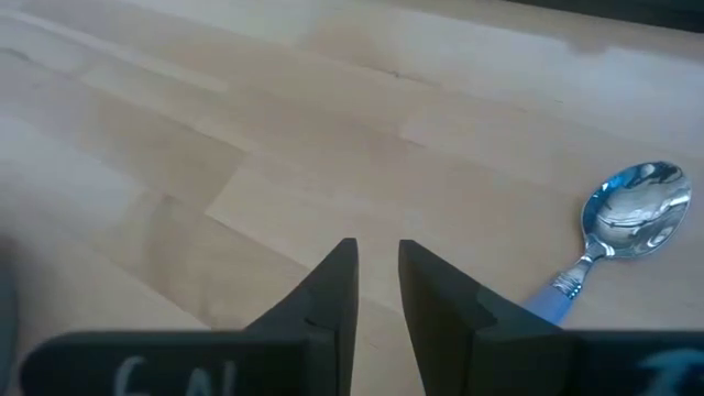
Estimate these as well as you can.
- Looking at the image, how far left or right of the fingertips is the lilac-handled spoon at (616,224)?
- Right 107 millimeters.
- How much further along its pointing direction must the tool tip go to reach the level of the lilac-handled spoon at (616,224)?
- 49 millimeters.
